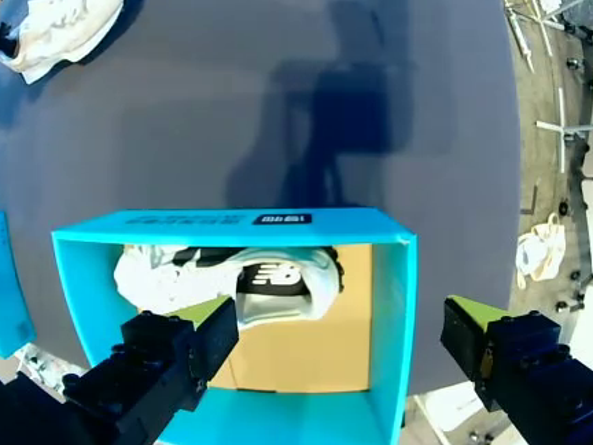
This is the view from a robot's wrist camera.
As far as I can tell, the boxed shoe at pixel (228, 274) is 26.9 centimeters from the camera.
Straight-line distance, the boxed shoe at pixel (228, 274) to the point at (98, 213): 27.7 centimeters.
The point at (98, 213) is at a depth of 37.8 centimeters.
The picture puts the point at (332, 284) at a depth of 26.9 centimeters.
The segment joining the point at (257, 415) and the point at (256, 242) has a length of 30.6 centimeters.
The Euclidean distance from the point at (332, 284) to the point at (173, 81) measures 32.6 centimeters.
